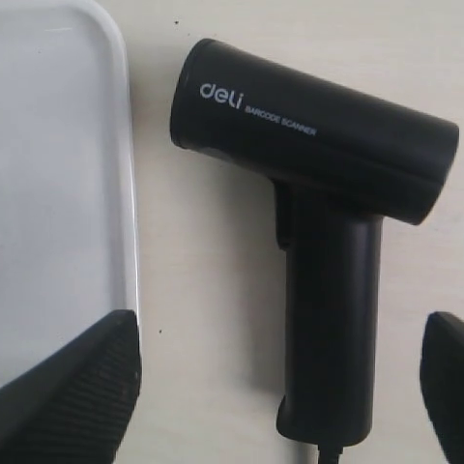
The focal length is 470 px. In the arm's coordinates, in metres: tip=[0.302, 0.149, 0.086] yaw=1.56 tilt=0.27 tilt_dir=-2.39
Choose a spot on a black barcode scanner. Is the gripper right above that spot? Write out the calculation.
Black barcode scanner: at (351, 159)
Going straight down, the gripper lands at: (313, 271)
Error right in the image ≈ 0.014 m
Error up in the image ≈ 0.045 m
Image right, in the arm's axes = (cos(yaw), sin(yaw)) = (cos(1.56), sin(1.56)) = (0.011, 1.000)
Image up, in the arm's axes = (-sin(yaw), cos(yaw)) = (-1.000, 0.011)
Move = error right * image right + error up * image up = 0.014 * (0.011, 1.000) + 0.045 * (-1.000, 0.011) = (-0.045, 0.014) m
Target = tip + move = (0.302, 0.149) + (-0.045, 0.014) = (0.257, 0.163) m
Length of the move = sqrt((-0.045)^2 + 0.014^2) = 0.047 m
Lined up (within 0.02 m)? 0.047 >= 0.02, so no
